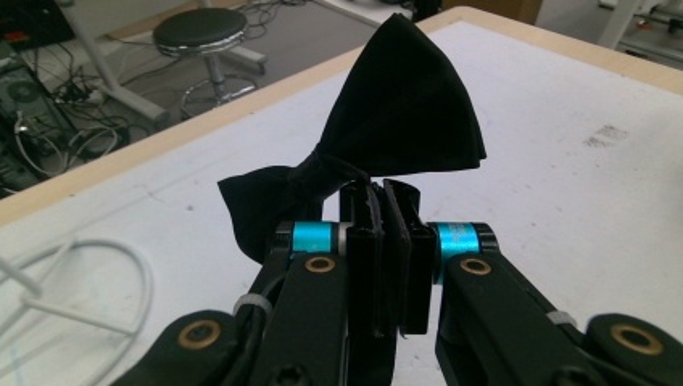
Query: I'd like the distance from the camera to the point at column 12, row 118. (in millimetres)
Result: 1194mm
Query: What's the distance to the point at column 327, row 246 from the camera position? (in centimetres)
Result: 8.5cm
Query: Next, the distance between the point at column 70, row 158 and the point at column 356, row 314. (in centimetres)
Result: 161.1cm
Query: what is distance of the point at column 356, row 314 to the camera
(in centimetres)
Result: 8.2cm
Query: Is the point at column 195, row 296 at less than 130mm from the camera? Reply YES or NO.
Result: NO
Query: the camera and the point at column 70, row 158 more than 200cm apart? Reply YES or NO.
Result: NO
